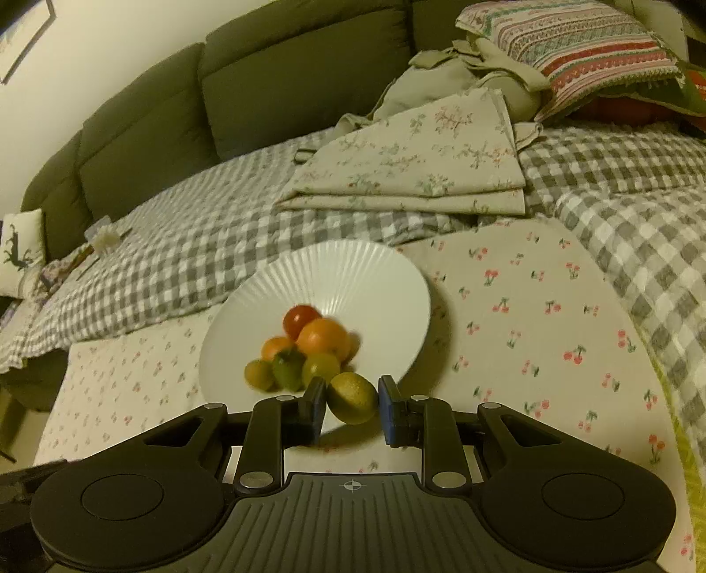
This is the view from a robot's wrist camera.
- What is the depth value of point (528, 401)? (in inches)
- Estimated at 7.8 inches.
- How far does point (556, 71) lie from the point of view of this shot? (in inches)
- Roughly 12.0 inches.
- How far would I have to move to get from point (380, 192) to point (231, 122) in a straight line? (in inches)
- Just about 24.4 inches.
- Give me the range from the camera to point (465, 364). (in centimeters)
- I'd estimate 23.9 centimeters.
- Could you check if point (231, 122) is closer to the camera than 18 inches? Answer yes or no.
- no
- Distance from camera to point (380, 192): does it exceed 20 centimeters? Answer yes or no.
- yes
